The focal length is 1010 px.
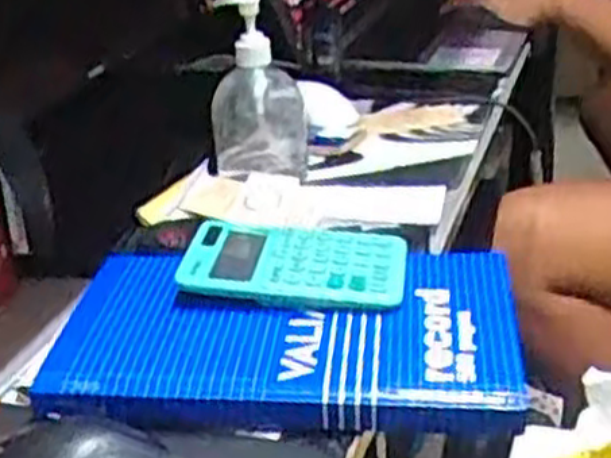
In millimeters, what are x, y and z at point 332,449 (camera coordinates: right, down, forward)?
(15, 125, 575)

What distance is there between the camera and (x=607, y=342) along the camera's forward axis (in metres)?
1.29

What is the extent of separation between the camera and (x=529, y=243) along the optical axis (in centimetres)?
119.4

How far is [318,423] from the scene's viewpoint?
0.58 meters

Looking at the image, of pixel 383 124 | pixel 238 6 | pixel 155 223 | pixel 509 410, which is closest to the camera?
pixel 509 410

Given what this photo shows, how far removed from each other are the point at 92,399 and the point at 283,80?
1.531 feet

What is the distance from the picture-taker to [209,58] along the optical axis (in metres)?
1.24

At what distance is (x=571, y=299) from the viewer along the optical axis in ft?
4.06

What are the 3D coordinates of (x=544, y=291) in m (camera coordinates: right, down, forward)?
(0.287, 0.075, 1.240)

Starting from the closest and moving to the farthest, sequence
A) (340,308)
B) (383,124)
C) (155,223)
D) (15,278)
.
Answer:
(340,308), (15,278), (155,223), (383,124)

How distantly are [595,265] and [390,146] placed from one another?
1.163 ft

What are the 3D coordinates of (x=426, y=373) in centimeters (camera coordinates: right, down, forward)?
(7.1, 8.5, 59.7)

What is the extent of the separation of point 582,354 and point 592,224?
0.20 m

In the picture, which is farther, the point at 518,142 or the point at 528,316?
the point at 528,316

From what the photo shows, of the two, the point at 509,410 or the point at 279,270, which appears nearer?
the point at 509,410

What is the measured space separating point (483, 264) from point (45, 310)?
1.076ft

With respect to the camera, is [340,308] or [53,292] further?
[53,292]

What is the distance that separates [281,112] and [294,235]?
28.2cm

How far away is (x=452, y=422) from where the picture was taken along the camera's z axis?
1.861 feet

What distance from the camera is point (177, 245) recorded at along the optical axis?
77.3 cm

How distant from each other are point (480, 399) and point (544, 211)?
2.168ft

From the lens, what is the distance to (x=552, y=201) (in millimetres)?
1207

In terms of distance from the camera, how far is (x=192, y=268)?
0.70 meters
